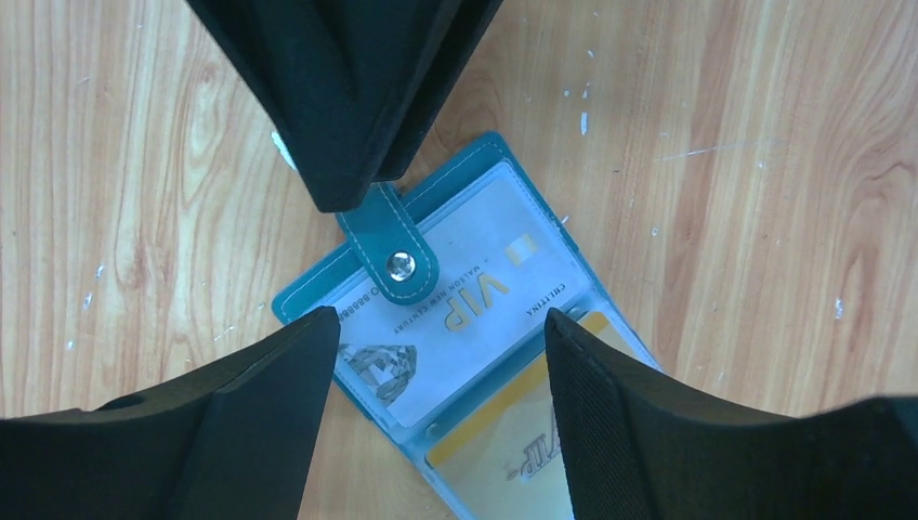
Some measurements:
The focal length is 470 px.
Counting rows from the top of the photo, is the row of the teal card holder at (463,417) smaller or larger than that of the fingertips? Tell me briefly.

The row number is larger for the teal card holder at (463,417).

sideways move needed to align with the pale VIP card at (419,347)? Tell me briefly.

About 0.7 cm to the left, I think.

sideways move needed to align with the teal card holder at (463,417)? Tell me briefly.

About 0.9 cm to the right, I think.

